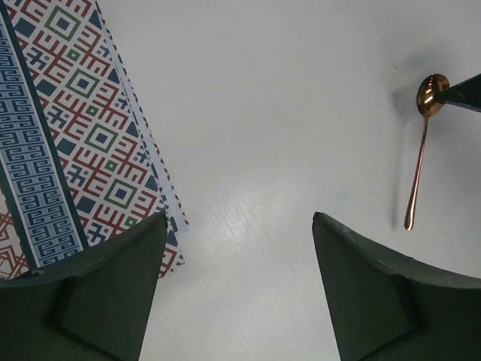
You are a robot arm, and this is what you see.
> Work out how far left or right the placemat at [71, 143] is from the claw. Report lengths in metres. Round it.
Around 0.17 m to the left.
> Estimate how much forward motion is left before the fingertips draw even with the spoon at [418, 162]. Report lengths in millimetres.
I'd say 214 mm.
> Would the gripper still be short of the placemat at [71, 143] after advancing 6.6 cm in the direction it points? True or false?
true
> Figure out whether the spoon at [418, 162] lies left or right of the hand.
The answer is right.
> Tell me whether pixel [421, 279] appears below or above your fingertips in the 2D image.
In the 2D image, pixel [421, 279] is below the fingertips.
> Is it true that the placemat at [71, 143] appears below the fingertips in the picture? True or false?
False.
